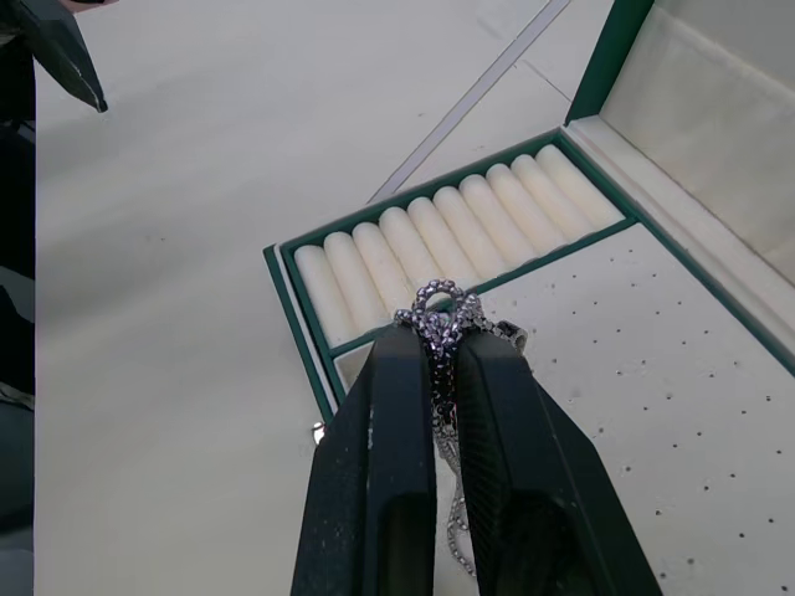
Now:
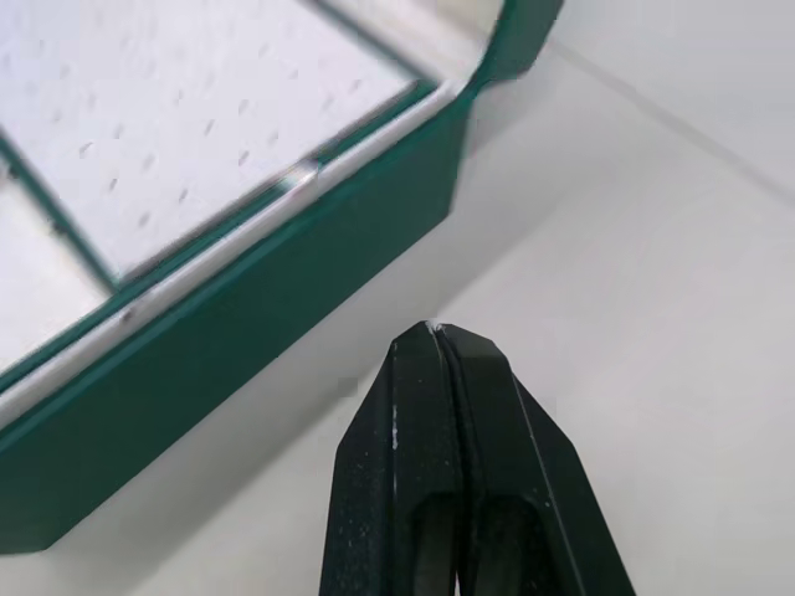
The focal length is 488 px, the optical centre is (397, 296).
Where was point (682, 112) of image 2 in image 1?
out of view
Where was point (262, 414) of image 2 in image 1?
out of view
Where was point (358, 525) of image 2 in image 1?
on the gripper
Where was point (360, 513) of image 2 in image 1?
on the gripper
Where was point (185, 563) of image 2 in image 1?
out of view
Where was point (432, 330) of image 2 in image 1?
on the gripper
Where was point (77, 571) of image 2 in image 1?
out of view
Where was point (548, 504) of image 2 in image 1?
on the gripper
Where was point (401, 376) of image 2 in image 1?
on the gripper
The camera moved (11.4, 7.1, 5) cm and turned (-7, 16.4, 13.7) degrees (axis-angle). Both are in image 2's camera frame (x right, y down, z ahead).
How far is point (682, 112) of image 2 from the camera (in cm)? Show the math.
Same point in image 1: out of view, so can't triangulate
Estimated depth: about 19.2 cm
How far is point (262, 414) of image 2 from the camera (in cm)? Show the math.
Same point in image 1: out of view, so can't triangulate
Estimated depth: about 14.6 cm
